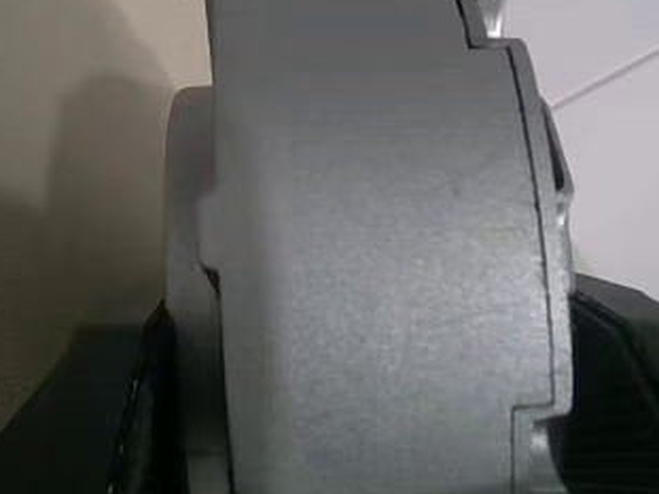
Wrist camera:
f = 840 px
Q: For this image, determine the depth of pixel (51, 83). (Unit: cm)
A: 14.9 centimetres
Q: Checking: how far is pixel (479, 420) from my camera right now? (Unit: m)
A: 0.070 metres
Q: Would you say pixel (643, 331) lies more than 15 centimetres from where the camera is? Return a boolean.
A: False
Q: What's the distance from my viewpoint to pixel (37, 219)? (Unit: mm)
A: 130 millimetres
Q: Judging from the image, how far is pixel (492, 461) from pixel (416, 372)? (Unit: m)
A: 0.010 metres
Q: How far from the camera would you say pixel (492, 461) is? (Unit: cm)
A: 7.1 centimetres
